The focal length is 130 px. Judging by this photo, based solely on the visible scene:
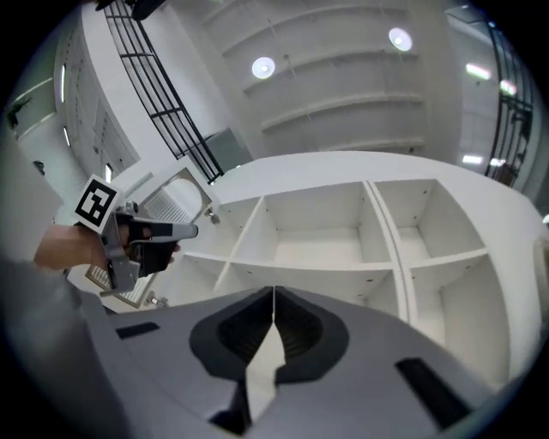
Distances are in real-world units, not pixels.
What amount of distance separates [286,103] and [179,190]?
13.919 ft

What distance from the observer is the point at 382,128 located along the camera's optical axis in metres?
2.745

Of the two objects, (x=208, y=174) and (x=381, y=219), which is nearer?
(x=381, y=219)

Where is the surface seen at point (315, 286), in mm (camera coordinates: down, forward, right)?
(181, 325, 106)

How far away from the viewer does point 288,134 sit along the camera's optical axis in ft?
12.034

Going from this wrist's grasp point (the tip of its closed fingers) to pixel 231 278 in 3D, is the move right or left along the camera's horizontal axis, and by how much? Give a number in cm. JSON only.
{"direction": "left", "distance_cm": 12.1}

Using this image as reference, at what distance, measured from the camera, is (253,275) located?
0.372m

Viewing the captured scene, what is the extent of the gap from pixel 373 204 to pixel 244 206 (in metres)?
0.527

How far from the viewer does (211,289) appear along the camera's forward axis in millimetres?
555

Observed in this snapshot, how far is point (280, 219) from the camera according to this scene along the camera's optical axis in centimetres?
62.6

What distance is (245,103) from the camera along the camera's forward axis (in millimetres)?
2977

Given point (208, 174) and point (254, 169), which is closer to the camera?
point (254, 169)

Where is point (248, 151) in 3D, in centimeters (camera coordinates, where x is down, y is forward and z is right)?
(-186.6, 317.6, -75.2)

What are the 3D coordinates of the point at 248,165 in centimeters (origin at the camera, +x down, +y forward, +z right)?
(-95.3, 210.7, -48.5)

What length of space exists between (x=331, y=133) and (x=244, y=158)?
273.9cm

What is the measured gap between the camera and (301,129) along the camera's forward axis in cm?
349.1

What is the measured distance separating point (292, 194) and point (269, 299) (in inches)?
17.60

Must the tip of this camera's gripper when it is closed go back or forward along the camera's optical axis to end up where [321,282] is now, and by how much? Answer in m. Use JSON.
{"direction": "forward", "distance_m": 0.188}

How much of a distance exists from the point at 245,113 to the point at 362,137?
3.593 metres

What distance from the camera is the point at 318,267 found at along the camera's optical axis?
24.9 centimetres

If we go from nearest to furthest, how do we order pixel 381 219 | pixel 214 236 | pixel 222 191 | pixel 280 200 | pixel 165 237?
pixel 165 237
pixel 381 219
pixel 280 200
pixel 214 236
pixel 222 191

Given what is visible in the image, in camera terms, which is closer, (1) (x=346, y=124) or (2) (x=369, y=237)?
(2) (x=369, y=237)

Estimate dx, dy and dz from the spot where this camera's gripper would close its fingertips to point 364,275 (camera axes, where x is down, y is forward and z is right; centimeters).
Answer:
(6.0, 11.9, 18.8)

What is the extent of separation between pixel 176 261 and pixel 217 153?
11.293ft

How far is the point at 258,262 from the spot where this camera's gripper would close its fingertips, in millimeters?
214

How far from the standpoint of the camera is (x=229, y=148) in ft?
10.452

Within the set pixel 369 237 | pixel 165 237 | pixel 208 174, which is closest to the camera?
pixel 165 237
